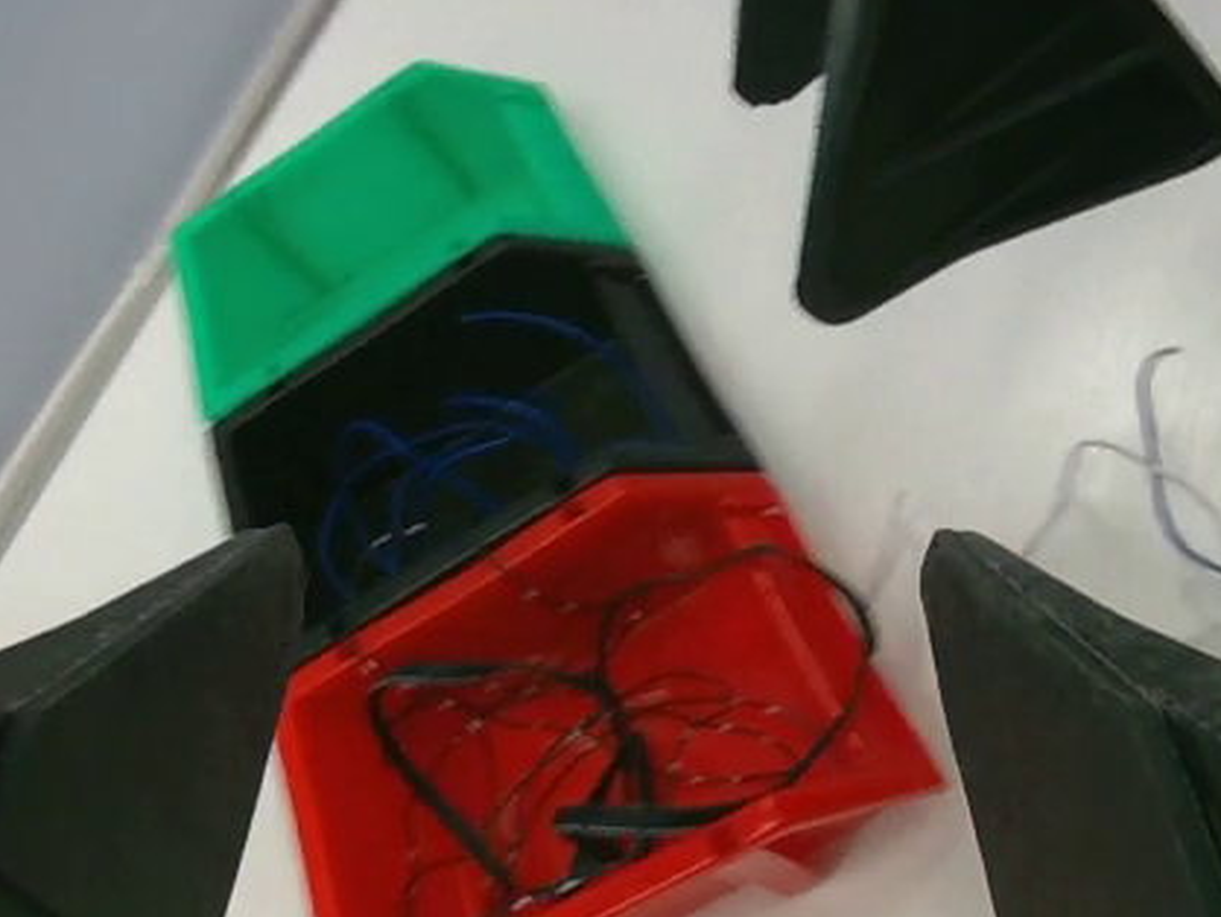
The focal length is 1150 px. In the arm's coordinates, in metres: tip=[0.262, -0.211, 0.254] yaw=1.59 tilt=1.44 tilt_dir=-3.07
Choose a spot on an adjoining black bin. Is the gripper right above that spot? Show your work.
Adjoining black bin: at (483, 334)
Spot straight below the gripper: (972, 862)
Gap right in the image ≈ -0.152 m
Gap up in the image ≈ 0.202 m
Image right, in the arm's axes = (cos(yaw), sin(yaw)) = (cos(1.59), sin(1.59)) = (-0.019, 1.000)
Image up, in the arm's axes = (-sin(yaw), cos(yaw)) = (-1.000, -0.019)
Move = gap right · image right + gap up · image up = -0.152 · (-0.019, 1.000) + 0.202 · (-1.000, -0.019) = (-0.199, -0.156) m
Target = tip + move = (0.262, -0.211) + (-0.199, -0.156) = (0.063, -0.367) m
Length of the move = √((-0.199)² + (-0.156)²) = 0.253 m
Lined up (within 0.02 m)? 0.253 ≥ 0.02, so no
